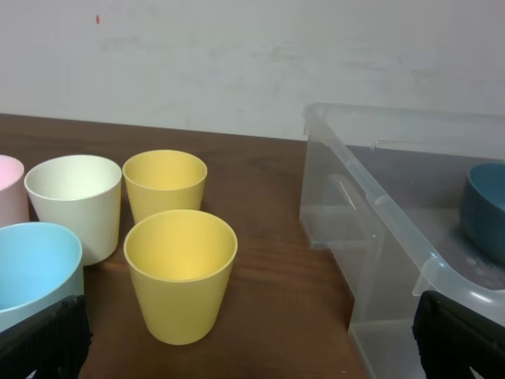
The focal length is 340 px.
Input: If the items were numbered upward starting from the bottom of the picture, which of the yellow cup at (181, 243) or the pale white cup at (73, 182) gets the larger number?
[a] the yellow cup
[b] the pale white cup
Output: b
Input: Viewing this photo on a small screen that starts at the top and scrolls down, which of the yellow cup at (181, 243) or the pale white cup at (73, 182) comes into view first?
[a] the yellow cup
[b] the pale white cup
Output: b
Input: A crop window is centered on the yellow cup at (181, 243). To re-center it on the pale white cup at (73, 182), which way should it slide, left or right?
[a] left
[b] right
Output: a
Input: Measuring horizontal pixel position from the image's left edge, is the yellow cup at (181, 243) farther from that edge than the pale white cup at (73, 182)?
[a] no
[b] yes
Output: b
